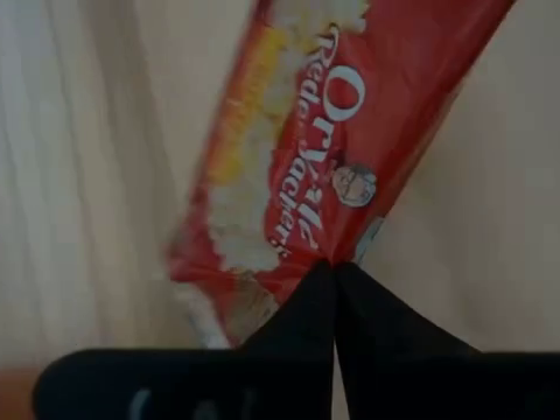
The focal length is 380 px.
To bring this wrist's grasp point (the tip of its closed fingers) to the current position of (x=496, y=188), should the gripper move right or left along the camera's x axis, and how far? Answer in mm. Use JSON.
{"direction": "right", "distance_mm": 75}

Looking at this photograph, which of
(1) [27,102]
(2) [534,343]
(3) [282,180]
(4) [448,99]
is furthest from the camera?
(1) [27,102]

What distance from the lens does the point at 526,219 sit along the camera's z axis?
0.489ft

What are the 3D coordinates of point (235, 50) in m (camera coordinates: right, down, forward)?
(-0.023, -0.081, 0.195)

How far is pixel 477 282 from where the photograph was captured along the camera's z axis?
0.149 m

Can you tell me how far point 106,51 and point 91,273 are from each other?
12.0 centimetres

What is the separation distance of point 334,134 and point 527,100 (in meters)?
0.110

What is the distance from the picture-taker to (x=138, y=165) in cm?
19.6

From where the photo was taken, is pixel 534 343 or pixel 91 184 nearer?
pixel 534 343

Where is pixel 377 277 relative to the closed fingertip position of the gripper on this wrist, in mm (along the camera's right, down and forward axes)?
(25, 9, 51)

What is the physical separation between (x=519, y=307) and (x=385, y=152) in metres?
0.099

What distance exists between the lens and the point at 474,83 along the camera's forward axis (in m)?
0.164

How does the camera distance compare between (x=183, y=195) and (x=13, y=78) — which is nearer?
(x=183, y=195)

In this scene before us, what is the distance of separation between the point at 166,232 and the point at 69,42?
0.129 metres

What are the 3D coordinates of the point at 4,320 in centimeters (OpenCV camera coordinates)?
(-13.8, 5.5, 19.6)

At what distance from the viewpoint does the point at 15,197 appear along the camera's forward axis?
20.9cm

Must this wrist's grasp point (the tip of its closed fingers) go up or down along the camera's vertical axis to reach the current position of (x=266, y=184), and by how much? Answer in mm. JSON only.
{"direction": "up", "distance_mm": 28}

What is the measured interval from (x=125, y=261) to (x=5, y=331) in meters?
0.072

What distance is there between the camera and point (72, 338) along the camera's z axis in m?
0.186

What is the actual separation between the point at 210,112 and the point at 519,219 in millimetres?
150

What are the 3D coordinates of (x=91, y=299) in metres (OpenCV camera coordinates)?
(-0.091, 0.043, 0.188)

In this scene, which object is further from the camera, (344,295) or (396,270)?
(396,270)

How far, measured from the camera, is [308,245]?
4.45 inches

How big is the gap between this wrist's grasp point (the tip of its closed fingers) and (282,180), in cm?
3.5

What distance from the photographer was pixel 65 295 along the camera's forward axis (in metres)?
0.191

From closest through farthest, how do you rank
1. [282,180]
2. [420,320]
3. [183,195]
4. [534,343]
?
[420,320] → [282,180] → [534,343] → [183,195]

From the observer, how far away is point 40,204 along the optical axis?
20.5cm
